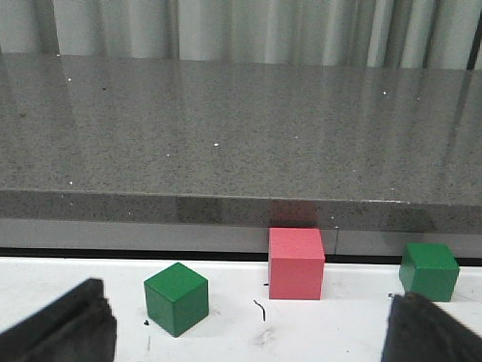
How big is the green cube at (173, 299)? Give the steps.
Physical size ≈ 7.1 cm
Endpoints: (150, 316), (205, 279)
Size in pixels = √((205 - 150)² + (316 - 279)²) = 66 px
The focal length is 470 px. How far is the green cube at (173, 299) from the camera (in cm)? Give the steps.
Distance = focal length · physical size / size in pixels = 470 · 7.1 / 66 = 50.6 cm
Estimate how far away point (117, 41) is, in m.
1.094
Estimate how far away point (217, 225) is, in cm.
57.5
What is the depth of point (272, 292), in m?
0.535
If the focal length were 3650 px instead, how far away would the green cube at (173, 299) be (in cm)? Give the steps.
Distance = focal length · physical size / size in pixels = 3650 · 7.1 / 66 = 392.7 cm
